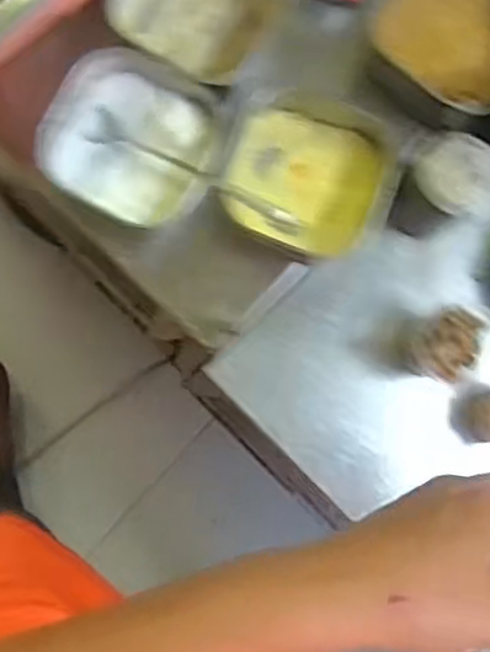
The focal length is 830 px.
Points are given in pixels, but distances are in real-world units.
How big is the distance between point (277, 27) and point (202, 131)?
9.1 cm

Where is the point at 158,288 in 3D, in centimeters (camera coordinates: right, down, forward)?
(-6.0, -2.5, 57.4)

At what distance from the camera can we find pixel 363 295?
1.962 feet

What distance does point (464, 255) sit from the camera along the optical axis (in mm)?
601

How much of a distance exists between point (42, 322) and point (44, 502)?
0.960ft

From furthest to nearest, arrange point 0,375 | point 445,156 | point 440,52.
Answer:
point 0,375 → point 440,52 → point 445,156

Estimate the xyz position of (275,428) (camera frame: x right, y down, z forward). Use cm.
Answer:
(2.2, 7.4, 58.5)

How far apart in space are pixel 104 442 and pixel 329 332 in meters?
0.824

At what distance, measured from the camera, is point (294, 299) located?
1.945 feet

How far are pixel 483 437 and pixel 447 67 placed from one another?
272mm

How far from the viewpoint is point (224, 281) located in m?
0.587

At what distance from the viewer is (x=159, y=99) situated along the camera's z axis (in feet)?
1.834

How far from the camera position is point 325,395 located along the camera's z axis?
59.4 cm

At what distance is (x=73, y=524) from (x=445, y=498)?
1125mm

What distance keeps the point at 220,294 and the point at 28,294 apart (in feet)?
2.620

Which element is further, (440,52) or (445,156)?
(440,52)

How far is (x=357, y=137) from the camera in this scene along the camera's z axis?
1.917 ft

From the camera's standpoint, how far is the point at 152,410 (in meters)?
1.341

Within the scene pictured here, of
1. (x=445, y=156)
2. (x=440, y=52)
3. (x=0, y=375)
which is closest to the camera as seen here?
(x=445, y=156)

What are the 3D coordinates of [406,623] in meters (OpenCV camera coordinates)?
(0.057, 0.105, 0.291)

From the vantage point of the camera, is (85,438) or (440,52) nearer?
(440,52)

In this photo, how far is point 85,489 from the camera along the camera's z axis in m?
1.350
